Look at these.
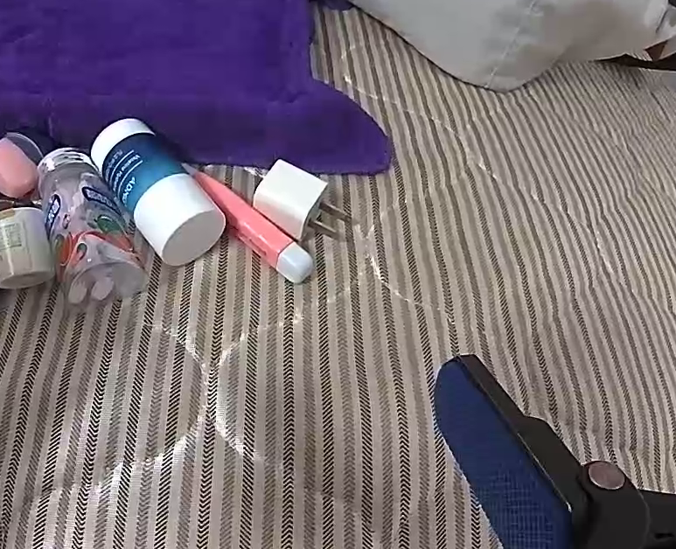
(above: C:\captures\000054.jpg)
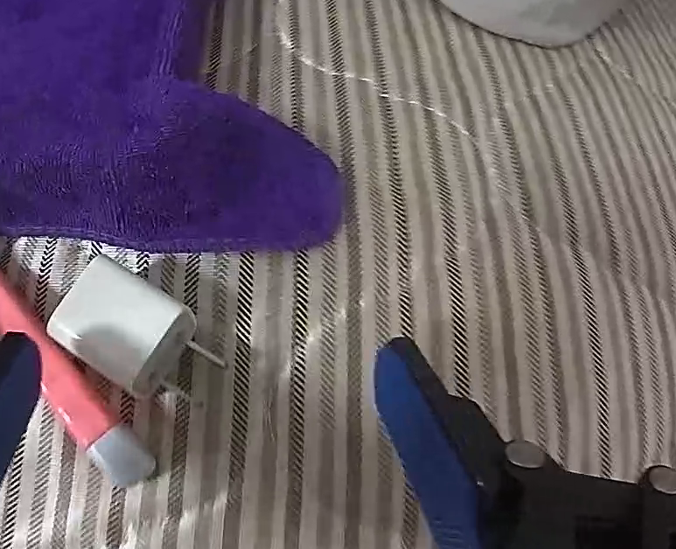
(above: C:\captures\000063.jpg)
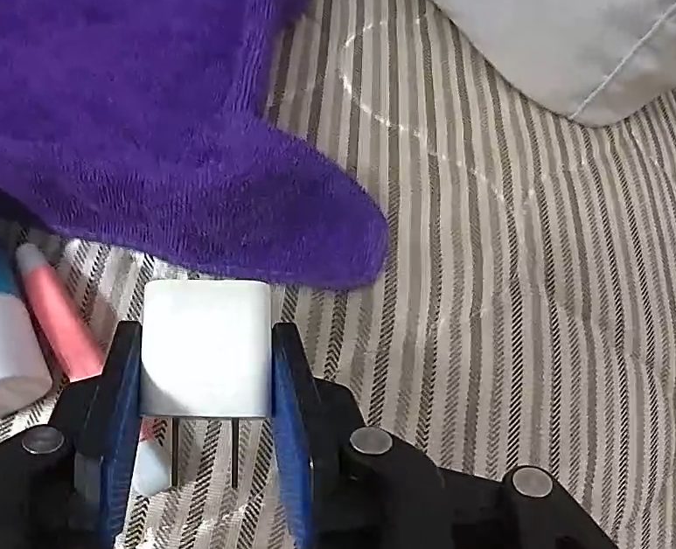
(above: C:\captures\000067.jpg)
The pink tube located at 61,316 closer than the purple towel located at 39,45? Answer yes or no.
yes

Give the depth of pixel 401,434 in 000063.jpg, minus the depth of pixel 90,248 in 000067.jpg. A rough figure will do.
-6 centimetres

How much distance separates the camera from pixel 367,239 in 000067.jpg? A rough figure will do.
approx. 17 centimetres

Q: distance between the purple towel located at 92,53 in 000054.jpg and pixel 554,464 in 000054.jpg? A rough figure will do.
approx. 36 centimetres

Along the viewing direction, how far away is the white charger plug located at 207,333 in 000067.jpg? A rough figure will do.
approx. 10 centimetres

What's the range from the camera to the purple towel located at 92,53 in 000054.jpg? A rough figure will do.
approx. 32 centimetres

